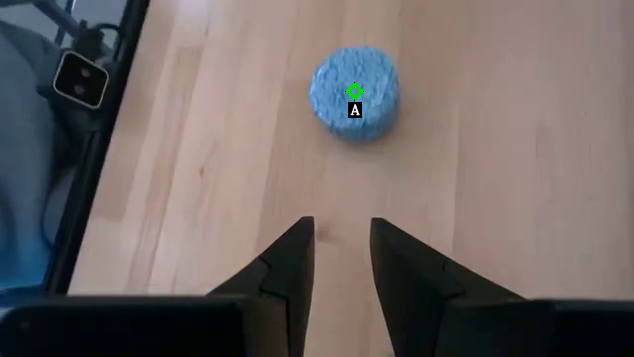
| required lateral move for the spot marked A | right |
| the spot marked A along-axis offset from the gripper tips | 116 mm |
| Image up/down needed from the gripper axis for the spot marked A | up |
